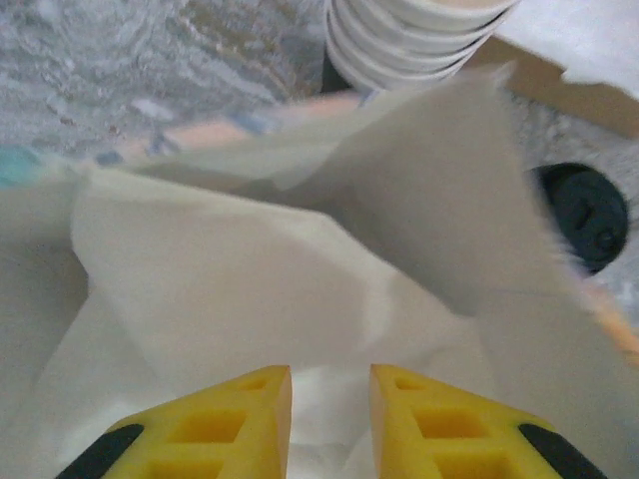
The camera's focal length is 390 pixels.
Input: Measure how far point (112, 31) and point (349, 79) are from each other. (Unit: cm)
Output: Close to 21.0 cm.
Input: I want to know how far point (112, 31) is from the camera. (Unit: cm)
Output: I'd estimate 30.5 cm.
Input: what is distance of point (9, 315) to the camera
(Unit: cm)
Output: The camera is 11.0 cm from point (9, 315).
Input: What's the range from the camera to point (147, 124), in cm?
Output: About 30.4 cm.
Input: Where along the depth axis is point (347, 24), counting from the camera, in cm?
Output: 18.7 cm, roughly.
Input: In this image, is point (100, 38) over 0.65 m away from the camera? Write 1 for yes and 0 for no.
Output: 0
